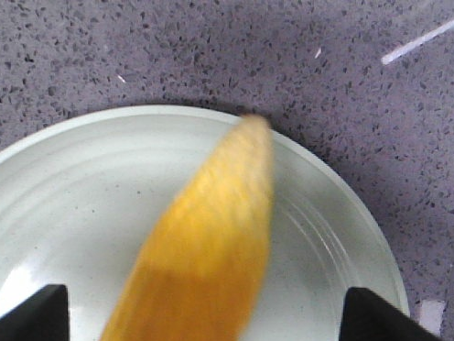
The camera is 7 inches above the counter.
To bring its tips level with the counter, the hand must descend 3 inches.
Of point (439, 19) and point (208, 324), point (439, 19) is lower.
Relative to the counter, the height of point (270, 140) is 1 inch.
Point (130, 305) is 2 inches above the counter.
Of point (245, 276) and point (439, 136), point (439, 136) is lower.
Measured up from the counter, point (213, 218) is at 2 inches.
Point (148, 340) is 2 inches above the counter.
